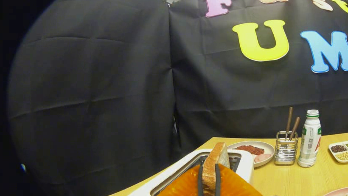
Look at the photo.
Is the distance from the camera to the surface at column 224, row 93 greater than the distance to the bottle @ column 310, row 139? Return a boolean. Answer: true
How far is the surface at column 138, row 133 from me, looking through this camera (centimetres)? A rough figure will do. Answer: Looks like 74 centimetres.
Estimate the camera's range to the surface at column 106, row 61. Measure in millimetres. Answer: 651 millimetres from the camera.
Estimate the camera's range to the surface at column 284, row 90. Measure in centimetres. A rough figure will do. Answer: Roughly 52 centimetres from the viewpoint.
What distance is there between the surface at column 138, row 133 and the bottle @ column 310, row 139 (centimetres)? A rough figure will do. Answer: That's roughly 77 centimetres.
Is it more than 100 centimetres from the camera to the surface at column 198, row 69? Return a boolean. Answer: false
